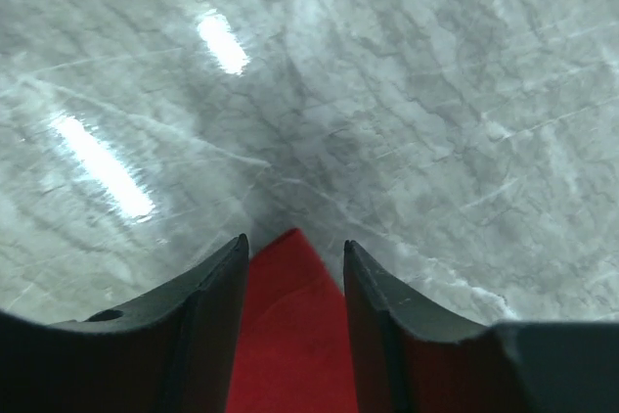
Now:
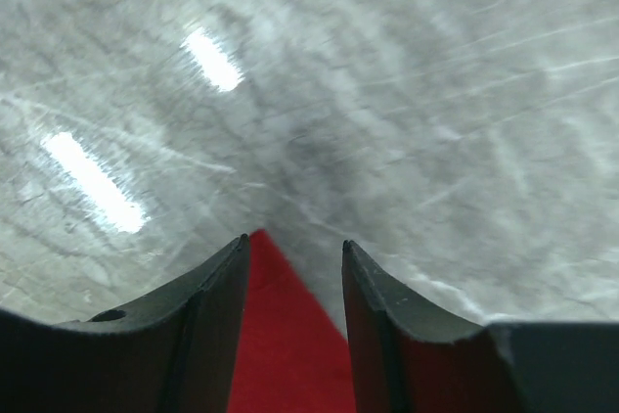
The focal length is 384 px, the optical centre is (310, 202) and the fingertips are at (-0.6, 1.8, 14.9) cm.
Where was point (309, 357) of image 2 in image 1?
[340, 363]
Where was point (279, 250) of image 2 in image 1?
[314, 251]
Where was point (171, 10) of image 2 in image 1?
out of view
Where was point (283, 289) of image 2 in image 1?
[318, 292]
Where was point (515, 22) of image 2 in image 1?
[581, 9]
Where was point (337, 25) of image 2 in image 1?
[387, 9]
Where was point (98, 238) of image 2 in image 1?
[122, 233]
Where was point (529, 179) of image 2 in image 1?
[582, 182]
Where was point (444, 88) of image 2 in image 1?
[498, 81]
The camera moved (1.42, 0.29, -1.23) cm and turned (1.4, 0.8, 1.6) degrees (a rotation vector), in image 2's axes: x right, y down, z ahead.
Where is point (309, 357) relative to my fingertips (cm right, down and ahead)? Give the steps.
Same point in image 1: (340, 363)
Lens distortion: small
With the camera's turn undone = (340, 363) rotated by (-1.4, -0.8, -1.6) degrees = (340, 373)
Disparity in x = 340 - 309 = 31 px
Pixels from centre = 340 - 310 = 30 px
Depth = (focal length * move right - pixels from centre * move ahead) / disparity = (384 * 1.42 - 30 * (-1.23)) / 31 = (545.28 - (-36.9)) / 31 = 582.18 / 31 = 18.8 cm
Right of the camera = (x - centre x) * depth / focal length = (309 - 310) * 18.8 / 384 = 0.0 cm
Down from the camera = (y - centre y) * depth / focal length = (357 - 202) * 18.8 / 384 = 7.6 cm
From the fingertips = (right, down, depth) - fingertips = (0.0, 7.6, 18.8) - (-0.6, 1.8, 14.9) = (0.6, 5.8, 3.9) cm
Would closing now pinch that exact spot? no
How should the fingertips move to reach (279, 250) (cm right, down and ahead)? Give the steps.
Same point in image 1: (314, 251)
Lens distortion: small
With the camera's turn undone = (314, 251) rotated by (-1.4, -0.8, -1.6) degrees = (310, 261)
Disparity in x = 310 - 279 = 31 px
Pixels from centre = 310 - 310 = 0 px
Depth = (focal length * move right - pixels from centre * move ahead) / disparity = (384 * 1.42 - 0 * (-1.23)) / 31 = (545.28 - 0) / 31 = 545.28 / 31 = 17.6 cm
Right of the camera = (x - centre x) * depth / focal length = (279 - 310) * 17.6 / 384 = -1.4 cm
Down from the camera = (y - centre y) * depth / focal length = (250 - 202) * 17.6 / 384 = 2.2 cm
From the fingertips = (right, down, depth) - fingertips = (-1.4, 2.2, 17.6) - (-0.6, 1.8, 14.9) = (-0.8, 0.4, 2.7) cm
Would closing now pinch that exact spot? no
